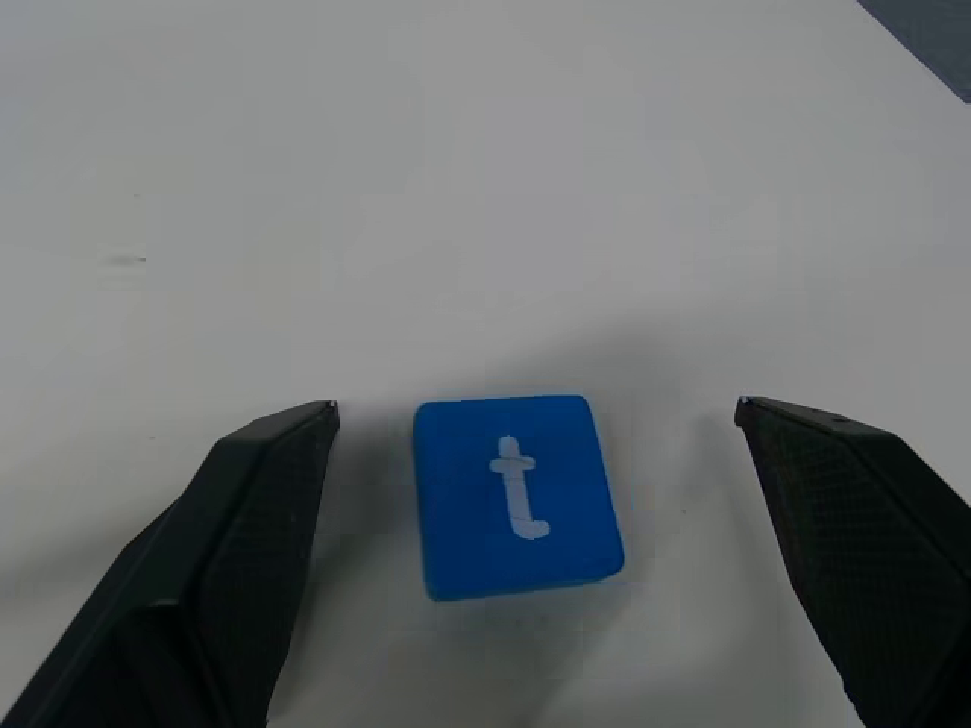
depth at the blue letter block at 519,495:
10.0cm
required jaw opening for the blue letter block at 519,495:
3.2cm
